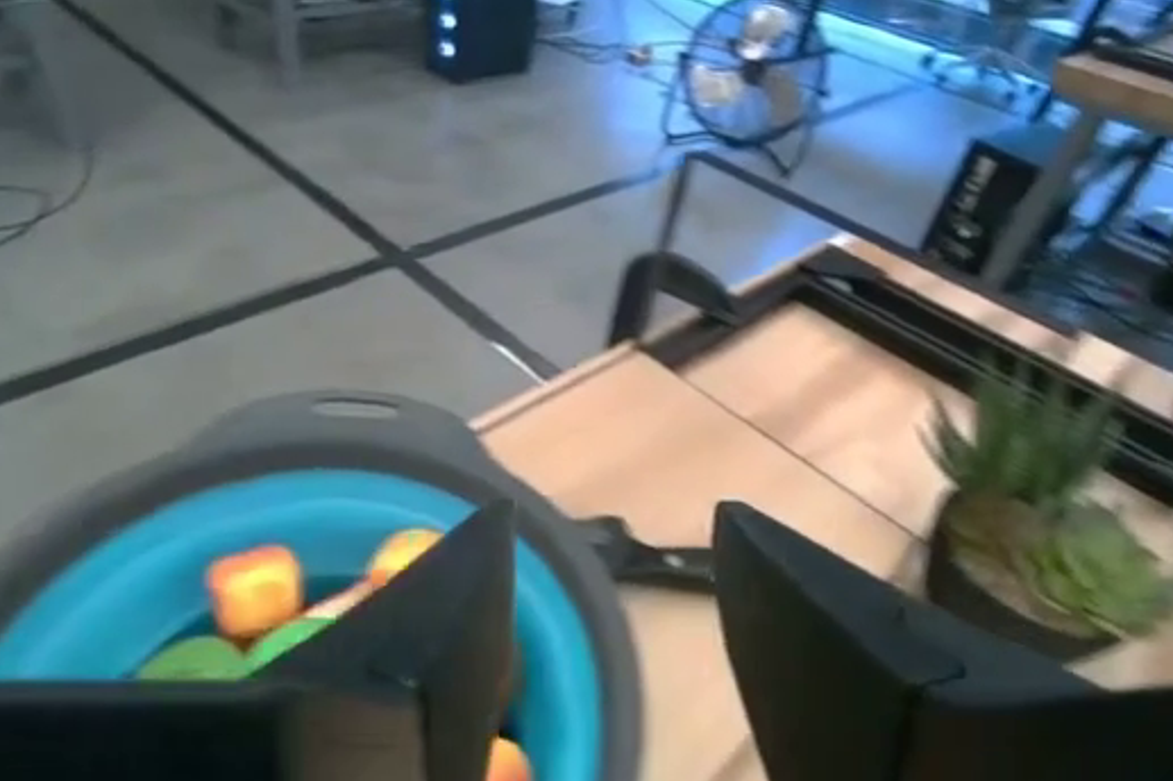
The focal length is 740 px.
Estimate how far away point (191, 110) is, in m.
2.799
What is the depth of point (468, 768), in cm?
7.3
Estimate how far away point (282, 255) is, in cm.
213.2
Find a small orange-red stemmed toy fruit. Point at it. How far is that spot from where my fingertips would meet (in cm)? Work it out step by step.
Where the fingertips would meet: at (626, 533), depth ≈ 11.0 cm
Small orange-red stemmed toy fruit: at (252, 577), depth ≈ 24.7 cm
Ahead = object depth - fingertip depth = 24.7 - 11.0 = 13.7 cm
Right of the fingertips ≈ -11.3 cm
Down from the fingertips ≈ 3.9 cm
Total distance = √(ahead² + right² + down²) = √(13.7² + (-11.3)² + 3.9²) = 18.2 cm
